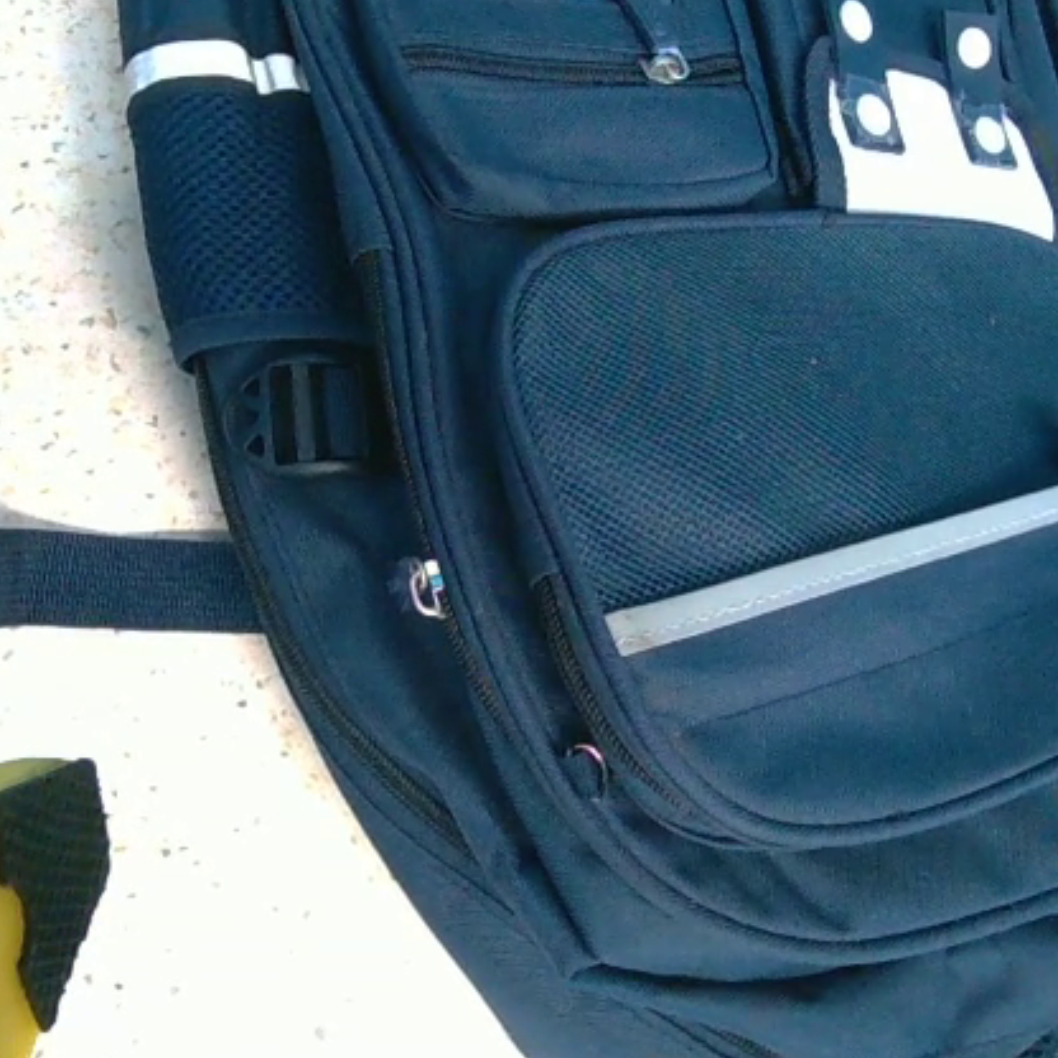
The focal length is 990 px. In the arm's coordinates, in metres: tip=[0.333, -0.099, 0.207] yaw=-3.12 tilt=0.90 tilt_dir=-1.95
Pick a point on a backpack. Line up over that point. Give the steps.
Backpack: at (736, 497)
Where the gripper would land: (249, 798)
Gap right in the image ~ 0.087 m
Gap up in the image ~ 0.068 m
Image right, in the arm's axes = (cos(yaw), sin(yaw)) = (cos(-3.12), sin(-3.12)) = (-1.000, -0.022)
Image up, in the arm's axes = (-sin(yaw), cos(yaw)) = (0.022, -1.000)
Move = gap right * image right + gap up * image up = 0.087 * (-1.000, -0.022) + 0.068 * (0.022, -1.000) = (-0.086, -0.070) m
New position = tip + move = (0.333, -0.099) + (-0.086, -0.070) = (0.247, -0.169) m
Length of the move = sqrt((-0.086)**2 + (-0.070)**2) = 0.111 m
Lined up already (within 0.02 m)? 0.111 >= 0.02, so no
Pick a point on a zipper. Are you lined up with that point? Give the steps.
Zipper: at (306, 687)
Where the gripper would land: (249, 798)
Gap right in the image ~ 0.008 m
Gap up in the image ~ 0.027 m
Image right, in the arm's axes = (cos(yaw), sin(yaw)) = (cos(-3.12), sin(-3.12)) = (-1.000, -0.022)
Image up, in the arm's axes = (-sin(yaw), cos(yaw)) = (0.022, -1.000)
Move = gap right * image right + gap up * image up = 0.008 * (-1.000, -0.022) + 0.027 * (0.022, -1.000) = (-0.007, -0.027) m
New position = tip + move = (0.333, -0.099) + (-0.007, -0.027) = (0.326, -0.126) m
Length of the move = sqrt((-0.007)**2 + (-0.027)**2) = 0.028 m
Lined up (within 0.02 m)? 0.028 >= 0.02, so no
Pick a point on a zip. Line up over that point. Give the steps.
Zip: at (713, 69)
Where the gripper would land: (249, 798)
Gap right in the image ~ 0.100 m
Gap up in the image ~ 0.208 m
Image right, in the arm's axes = (cos(yaw), sin(yaw)) = (cos(-3.12), sin(-3.12)) = (-1.000, -0.022)
Image up, in the arm's axes = (-sin(yaw), cos(yaw)) = (0.022, -1.000)
Move = gap right * image right + gap up * image up = 0.100 * (-1.000, -0.022) + 0.208 * (0.022, -1.000) = (-0.095, -0.210) m
New position = tip + move = (0.333, -0.099) + (-0.095, -0.210) = (0.238, -0.309) m
Length of the move = sqrt((-0.095)**2 + (-0.210)**2) = 0.230 m
Lined up already (within 0.02 m)? 0.230 >= 0.02, so no
